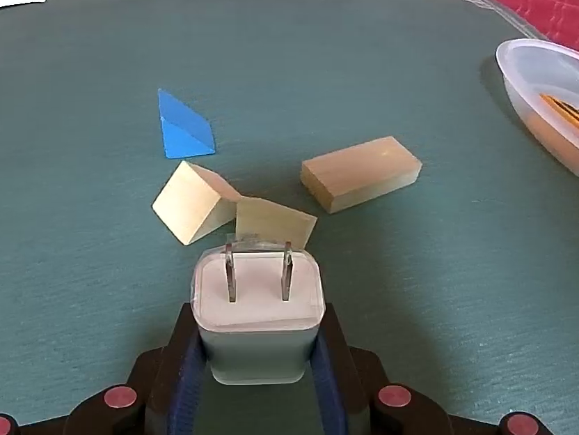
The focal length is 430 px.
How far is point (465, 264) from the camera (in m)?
0.18
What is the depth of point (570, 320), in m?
0.16
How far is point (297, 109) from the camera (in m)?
0.27
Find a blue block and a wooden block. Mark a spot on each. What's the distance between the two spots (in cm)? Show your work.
Blue block: at (187, 136), depth ≈ 21.4 cm
Wooden block: at (349, 176), depth ≈ 20.2 cm
Gap across the image ≈ 8.3 cm
Depth gap = 21.4 − 20.2 = 1.2 cm
Total distance = √(gap across the image² + depth gap²) = √(8.3² + 1.2²) = 8.4 cm
